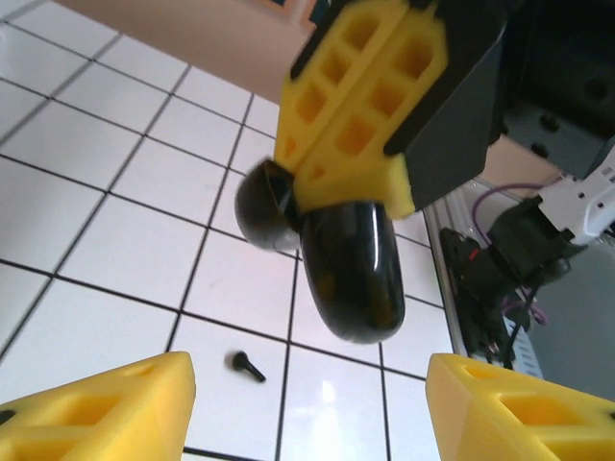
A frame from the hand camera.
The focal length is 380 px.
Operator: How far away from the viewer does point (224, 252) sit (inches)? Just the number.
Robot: 14.9
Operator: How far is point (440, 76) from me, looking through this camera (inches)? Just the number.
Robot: 3.6
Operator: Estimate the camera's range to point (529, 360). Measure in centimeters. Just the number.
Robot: 47.6
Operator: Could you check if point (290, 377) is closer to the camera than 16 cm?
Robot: no
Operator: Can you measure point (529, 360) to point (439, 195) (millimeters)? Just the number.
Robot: 459
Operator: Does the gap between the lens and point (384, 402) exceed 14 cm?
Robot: yes
